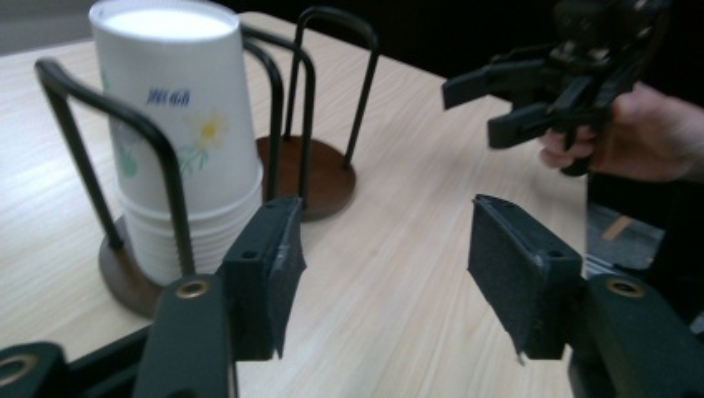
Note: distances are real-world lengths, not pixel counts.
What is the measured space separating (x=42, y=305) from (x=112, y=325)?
0.040m

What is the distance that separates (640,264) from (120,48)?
1642 mm

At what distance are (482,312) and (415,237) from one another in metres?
0.073

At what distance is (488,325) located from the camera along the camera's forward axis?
0.232 m

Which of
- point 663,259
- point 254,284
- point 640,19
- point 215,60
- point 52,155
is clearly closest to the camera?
point 254,284

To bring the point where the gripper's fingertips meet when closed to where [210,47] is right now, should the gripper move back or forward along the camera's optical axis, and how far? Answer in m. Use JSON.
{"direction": "forward", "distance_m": 0.020}

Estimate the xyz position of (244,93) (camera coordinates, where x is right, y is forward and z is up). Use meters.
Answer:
(-0.048, 0.162, 0.048)

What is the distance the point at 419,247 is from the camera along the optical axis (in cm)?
27.5

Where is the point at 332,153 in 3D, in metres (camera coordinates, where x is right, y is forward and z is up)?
(-0.018, 0.331, 0.042)

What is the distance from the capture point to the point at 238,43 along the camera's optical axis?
149mm

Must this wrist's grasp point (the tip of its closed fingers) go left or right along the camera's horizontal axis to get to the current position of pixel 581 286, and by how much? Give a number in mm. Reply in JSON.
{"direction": "right", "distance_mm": 34}

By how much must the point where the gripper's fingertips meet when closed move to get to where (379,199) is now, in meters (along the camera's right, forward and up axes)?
(0.014, 0.196, 0.007)

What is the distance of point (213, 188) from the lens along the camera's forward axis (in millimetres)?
165

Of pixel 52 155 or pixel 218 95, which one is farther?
pixel 52 155

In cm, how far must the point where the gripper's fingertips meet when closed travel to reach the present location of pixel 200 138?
8.8

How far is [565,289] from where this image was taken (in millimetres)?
70

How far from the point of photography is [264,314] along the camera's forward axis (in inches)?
2.81

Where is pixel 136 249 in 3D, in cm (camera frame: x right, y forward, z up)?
(-11.7, 19.4, -2.7)

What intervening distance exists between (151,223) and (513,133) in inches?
8.65

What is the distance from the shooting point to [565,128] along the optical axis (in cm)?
23.4

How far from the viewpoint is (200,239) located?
6.97 inches

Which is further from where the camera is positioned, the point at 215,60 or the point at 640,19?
the point at 640,19

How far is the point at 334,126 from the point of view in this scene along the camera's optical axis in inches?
15.39

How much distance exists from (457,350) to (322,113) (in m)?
0.286

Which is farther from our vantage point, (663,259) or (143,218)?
(663,259)

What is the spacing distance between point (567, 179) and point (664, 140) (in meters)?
0.117

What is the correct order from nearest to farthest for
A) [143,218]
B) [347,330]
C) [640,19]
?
[143,218]
[347,330]
[640,19]
